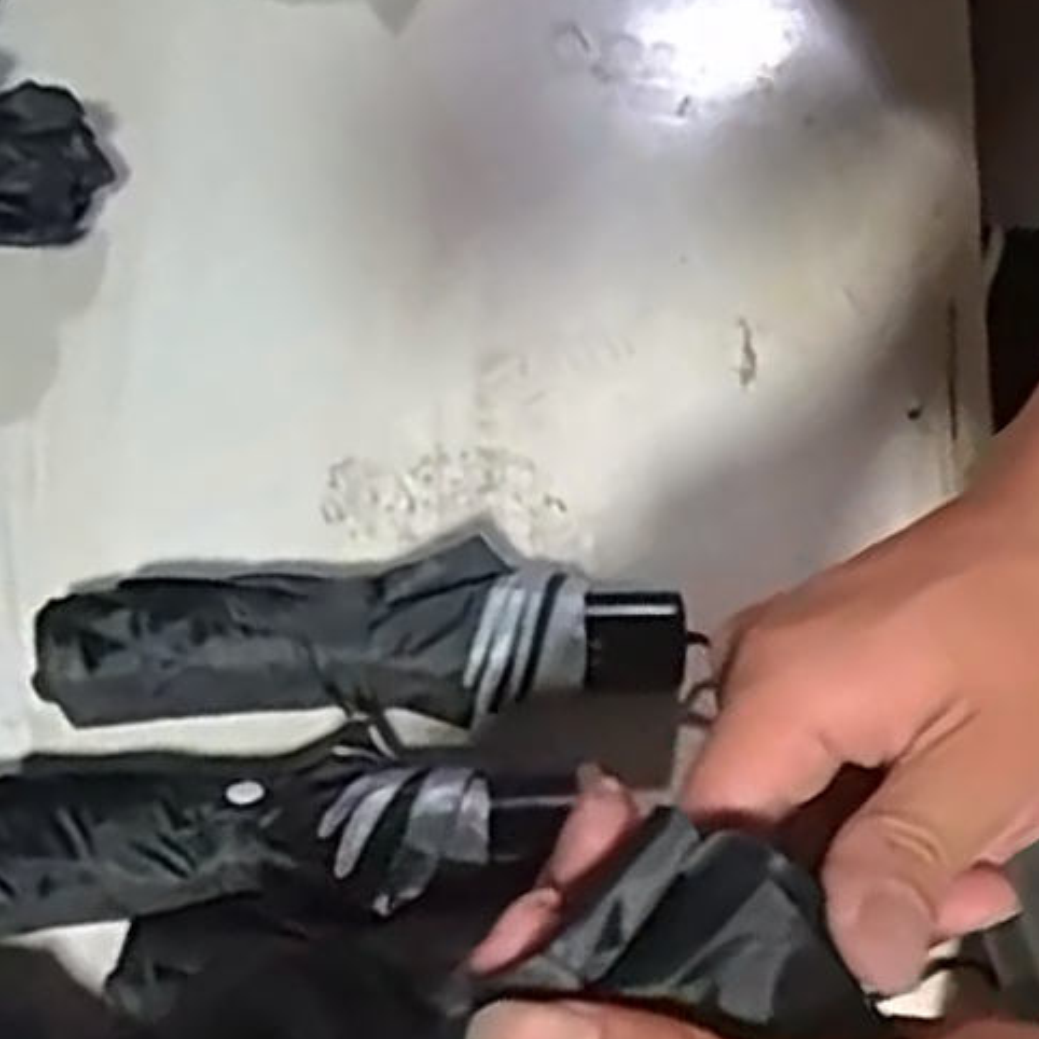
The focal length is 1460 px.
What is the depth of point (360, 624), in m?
0.546
